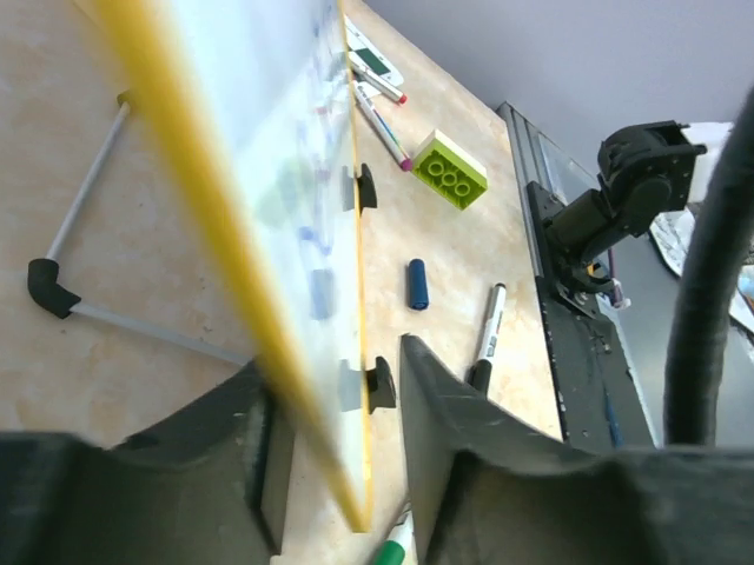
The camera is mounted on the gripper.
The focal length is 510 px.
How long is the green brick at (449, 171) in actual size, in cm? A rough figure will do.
approximately 7 centimeters
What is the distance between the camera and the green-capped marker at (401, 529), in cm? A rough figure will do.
approximately 23 centimeters
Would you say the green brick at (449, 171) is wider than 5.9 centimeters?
no
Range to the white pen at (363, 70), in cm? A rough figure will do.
approximately 50 centimeters
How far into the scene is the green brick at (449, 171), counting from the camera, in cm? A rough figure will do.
approximately 46 centimeters
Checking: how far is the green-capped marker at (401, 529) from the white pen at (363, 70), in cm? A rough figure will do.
approximately 42 centimeters
